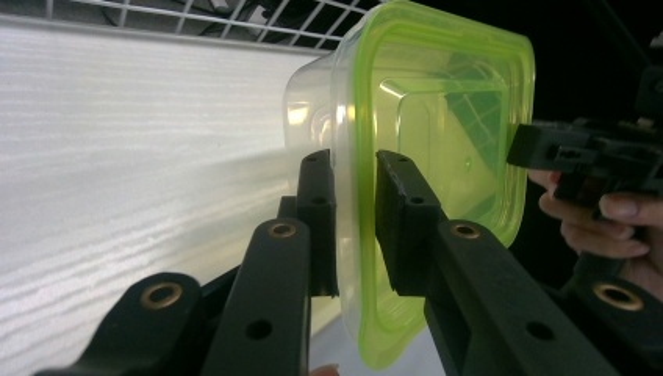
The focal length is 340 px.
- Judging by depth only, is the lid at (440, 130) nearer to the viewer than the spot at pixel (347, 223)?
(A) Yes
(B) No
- (B)
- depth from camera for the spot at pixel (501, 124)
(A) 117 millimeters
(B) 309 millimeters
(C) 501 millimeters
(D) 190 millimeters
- (D)
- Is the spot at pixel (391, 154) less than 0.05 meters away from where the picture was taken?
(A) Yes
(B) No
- (B)
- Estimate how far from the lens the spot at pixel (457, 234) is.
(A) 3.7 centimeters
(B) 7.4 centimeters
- (B)
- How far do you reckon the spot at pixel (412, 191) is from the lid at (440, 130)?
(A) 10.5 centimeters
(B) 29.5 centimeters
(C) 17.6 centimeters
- (A)
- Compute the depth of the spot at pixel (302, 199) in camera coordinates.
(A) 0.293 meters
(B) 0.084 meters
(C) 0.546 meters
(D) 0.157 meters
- (B)
